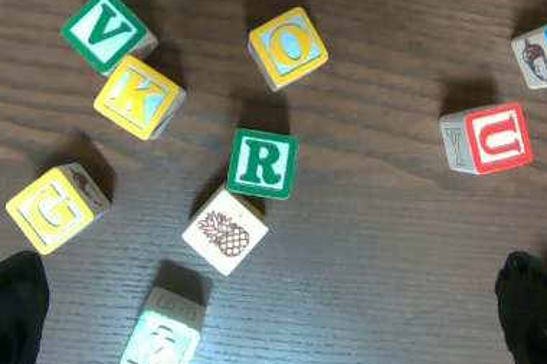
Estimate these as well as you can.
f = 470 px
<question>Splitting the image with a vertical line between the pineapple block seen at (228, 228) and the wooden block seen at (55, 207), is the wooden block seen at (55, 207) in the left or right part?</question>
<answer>Left</answer>
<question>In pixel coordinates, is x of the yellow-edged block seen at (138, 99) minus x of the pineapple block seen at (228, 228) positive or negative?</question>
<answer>Negative</answer>
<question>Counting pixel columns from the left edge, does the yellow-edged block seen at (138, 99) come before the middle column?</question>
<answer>Yes</answer>
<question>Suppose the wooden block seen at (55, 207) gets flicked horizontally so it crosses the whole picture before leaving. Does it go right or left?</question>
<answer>Right</answer>
